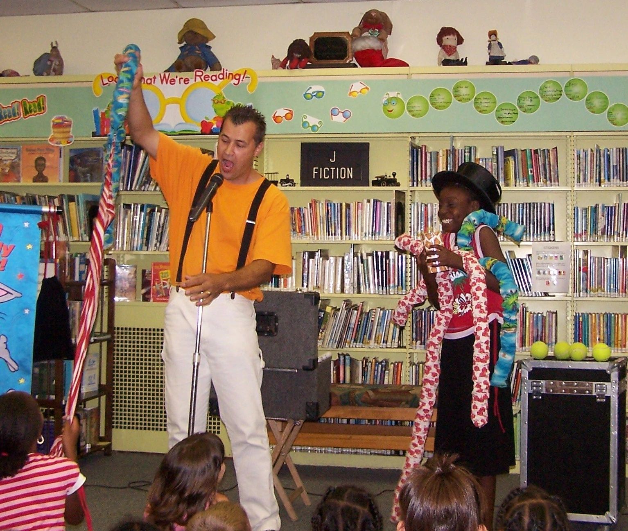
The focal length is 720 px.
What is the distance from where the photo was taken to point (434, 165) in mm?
4660

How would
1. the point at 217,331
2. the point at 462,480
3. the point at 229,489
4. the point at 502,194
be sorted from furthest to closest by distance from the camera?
the point at 502,194, the point at 229,489, the point at 217,331, the point at 462,480

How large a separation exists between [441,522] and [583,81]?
360 centimetres

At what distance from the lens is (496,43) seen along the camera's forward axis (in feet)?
15.4

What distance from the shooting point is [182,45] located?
527 cm

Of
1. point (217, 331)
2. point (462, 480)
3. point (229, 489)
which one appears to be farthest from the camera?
point (229, 489)

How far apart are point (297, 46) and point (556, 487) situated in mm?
3090

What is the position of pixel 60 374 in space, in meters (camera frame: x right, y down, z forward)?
(-1.52, 0.65, 4.29)

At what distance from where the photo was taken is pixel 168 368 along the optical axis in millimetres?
2609

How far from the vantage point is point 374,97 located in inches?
179

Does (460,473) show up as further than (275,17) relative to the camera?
No

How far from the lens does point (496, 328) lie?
304 centimetres

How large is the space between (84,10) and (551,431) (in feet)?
14.5

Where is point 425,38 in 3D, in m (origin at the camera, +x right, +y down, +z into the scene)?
(0.79, -1.60, 5.05)

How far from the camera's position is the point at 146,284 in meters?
4.95

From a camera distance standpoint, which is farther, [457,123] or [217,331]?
[457,123]

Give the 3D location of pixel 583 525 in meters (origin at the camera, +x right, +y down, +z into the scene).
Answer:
(1.32, 1.27, 3.50)

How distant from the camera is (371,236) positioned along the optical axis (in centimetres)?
471

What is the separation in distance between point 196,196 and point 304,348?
1.16m

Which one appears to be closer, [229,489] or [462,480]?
[462,480]

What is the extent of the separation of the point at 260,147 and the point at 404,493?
1.65 meters

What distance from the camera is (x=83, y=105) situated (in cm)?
484

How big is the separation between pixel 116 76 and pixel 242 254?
103 inches
